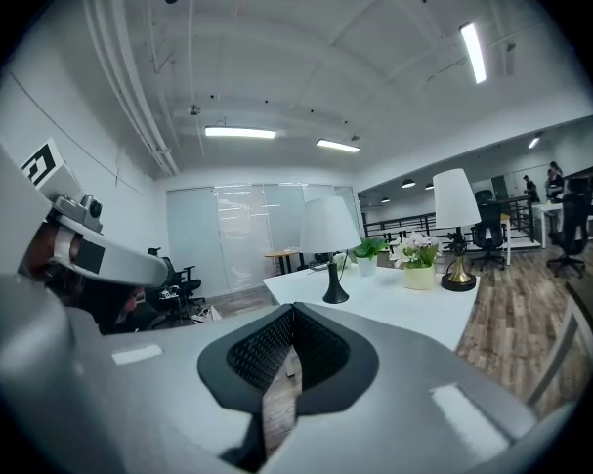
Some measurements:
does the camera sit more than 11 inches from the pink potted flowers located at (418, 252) Yes.
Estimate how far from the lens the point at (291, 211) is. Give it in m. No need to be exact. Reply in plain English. Looking through the camera, the point at (291, 211) is about 3.60 metres away.
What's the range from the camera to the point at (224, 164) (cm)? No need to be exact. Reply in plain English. The point at (224, 164) is at a depth of 301 centimetres.
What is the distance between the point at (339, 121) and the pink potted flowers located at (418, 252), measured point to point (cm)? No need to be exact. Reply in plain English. The distance from the point at (339, 121) to the pink potted flowers located at (418, 252) is 404 centimetres.
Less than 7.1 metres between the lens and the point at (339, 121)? Yes.
